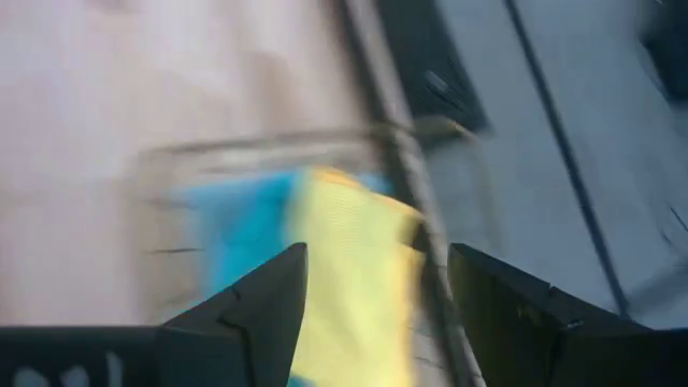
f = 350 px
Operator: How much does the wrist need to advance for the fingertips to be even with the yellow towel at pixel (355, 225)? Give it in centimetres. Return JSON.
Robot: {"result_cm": 11}
